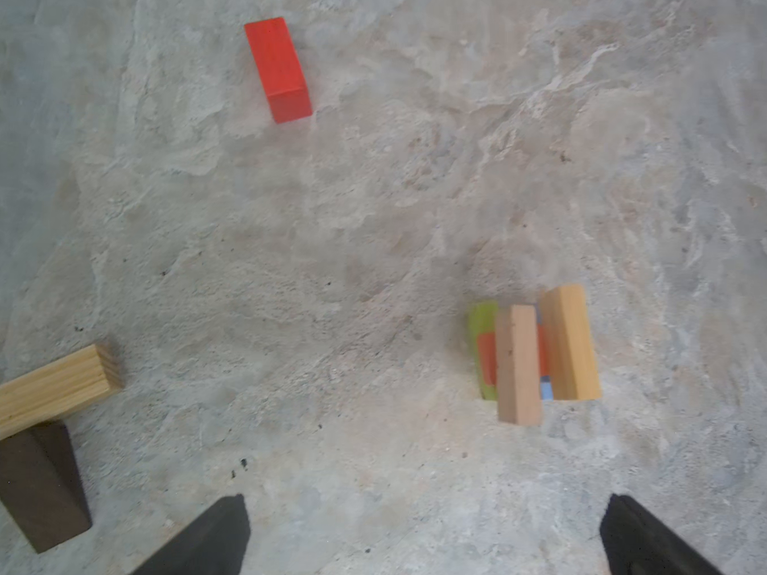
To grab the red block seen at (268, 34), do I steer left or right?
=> left
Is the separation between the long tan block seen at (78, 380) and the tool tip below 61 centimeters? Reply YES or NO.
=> YES
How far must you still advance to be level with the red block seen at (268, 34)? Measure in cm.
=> 26.9 centimeters
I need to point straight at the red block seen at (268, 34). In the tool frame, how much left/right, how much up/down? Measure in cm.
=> 11.1 centimeters left / 12.3 centimeters up
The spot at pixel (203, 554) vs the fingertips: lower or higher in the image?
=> lower
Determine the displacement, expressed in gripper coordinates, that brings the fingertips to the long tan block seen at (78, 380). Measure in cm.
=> 20.6 centimeters left / 5.6 centimeters down / 12.5 centimeters forward
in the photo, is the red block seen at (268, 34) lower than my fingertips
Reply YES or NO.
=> NO
